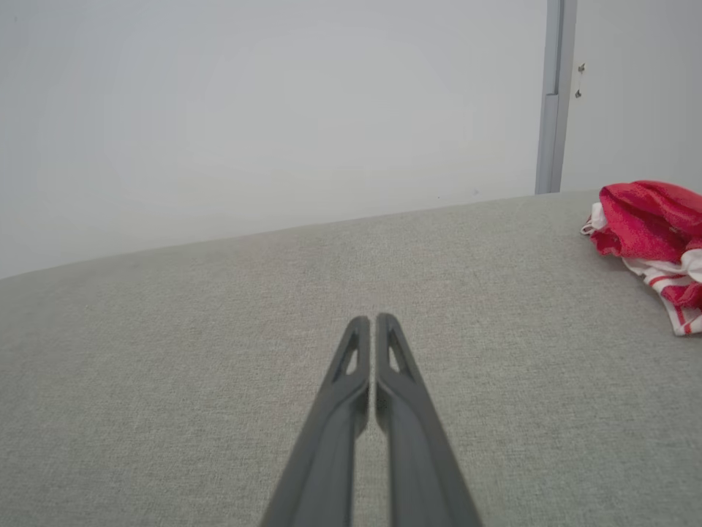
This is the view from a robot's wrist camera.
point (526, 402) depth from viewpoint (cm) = 20.2
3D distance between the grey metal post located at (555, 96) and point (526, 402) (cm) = 59.3
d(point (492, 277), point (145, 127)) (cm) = 58.6
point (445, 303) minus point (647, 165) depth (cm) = -38.3
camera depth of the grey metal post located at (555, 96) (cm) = 59.7
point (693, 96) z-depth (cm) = 58.9
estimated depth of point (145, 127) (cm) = 59.1
